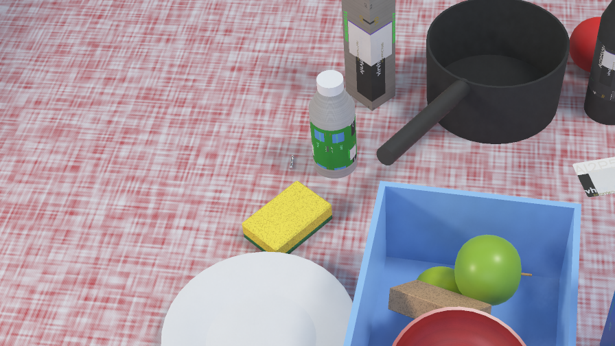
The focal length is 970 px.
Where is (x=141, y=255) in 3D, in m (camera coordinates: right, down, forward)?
(-0.188, 0.094, 1.100)

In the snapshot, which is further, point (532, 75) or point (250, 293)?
point (532, 75)

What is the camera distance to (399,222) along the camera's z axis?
1.023 m

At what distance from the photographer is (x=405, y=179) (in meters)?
1.151

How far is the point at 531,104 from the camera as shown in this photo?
113.7 cm

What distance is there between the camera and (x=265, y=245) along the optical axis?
3.521 ft

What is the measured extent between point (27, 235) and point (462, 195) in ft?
1.675

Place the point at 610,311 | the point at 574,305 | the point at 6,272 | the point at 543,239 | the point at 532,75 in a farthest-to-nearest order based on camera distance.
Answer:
the point at 532,75 > the point at 6,272 > the point at 543,239 > the point at 610,311 > the point at 574,305

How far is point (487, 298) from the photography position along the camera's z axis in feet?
3.005

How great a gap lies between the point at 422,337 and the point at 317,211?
261 millimetres

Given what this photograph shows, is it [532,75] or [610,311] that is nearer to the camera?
[610,311]

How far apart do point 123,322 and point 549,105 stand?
55.8 centimetres

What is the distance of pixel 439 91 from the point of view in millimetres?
1170

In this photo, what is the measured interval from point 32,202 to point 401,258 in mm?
449

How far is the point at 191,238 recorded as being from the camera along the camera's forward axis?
1.112 metres

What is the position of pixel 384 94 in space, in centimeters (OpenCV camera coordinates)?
(9.8, -10.0, 123.1)

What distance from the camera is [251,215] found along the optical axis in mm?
1097

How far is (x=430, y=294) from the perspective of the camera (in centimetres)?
92.7

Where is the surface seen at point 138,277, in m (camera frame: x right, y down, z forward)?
(-0.189, 0.116, 1.080)

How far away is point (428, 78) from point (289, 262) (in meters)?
0.306

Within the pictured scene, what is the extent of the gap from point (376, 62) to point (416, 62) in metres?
0.127

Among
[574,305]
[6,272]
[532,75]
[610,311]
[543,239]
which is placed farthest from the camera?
[532,75]

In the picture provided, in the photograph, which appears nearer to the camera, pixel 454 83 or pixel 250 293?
pixel 250 293
